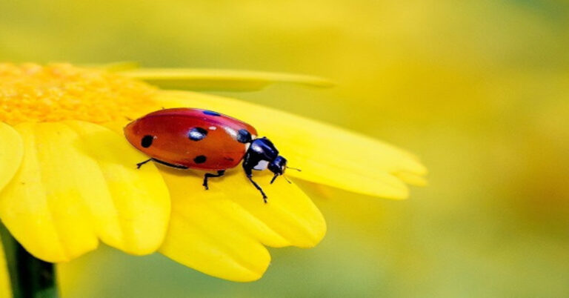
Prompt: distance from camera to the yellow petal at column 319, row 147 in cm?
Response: around 5.4 centimetres

